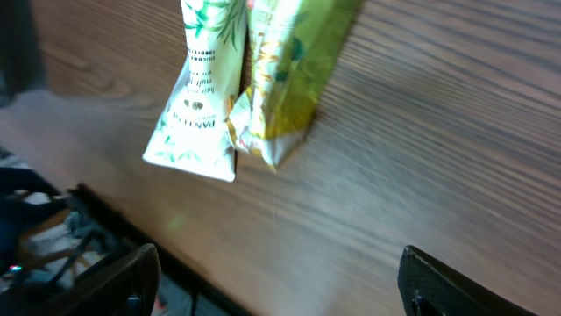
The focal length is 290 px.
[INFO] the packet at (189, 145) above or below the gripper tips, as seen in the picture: above
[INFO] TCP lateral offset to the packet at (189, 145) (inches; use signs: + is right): -2.6
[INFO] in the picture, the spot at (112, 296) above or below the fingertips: below
